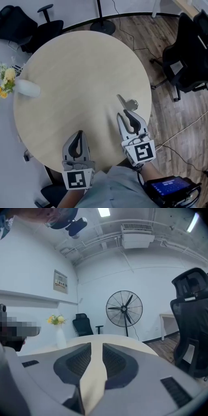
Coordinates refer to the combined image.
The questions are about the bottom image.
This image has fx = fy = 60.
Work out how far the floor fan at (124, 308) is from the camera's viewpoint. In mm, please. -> The floor fan at (124, 308) sits about 1313 millimetres away.
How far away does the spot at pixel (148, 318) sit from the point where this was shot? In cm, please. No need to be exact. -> Approximately 157 centimetres.
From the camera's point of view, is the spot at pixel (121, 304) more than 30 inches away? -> yes
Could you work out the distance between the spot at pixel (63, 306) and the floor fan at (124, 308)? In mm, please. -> The distance is about 1438 millimetres.
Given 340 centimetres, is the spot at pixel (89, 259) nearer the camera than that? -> yes
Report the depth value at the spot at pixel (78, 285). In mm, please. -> It's roughly 1920 millimetres from the lens.
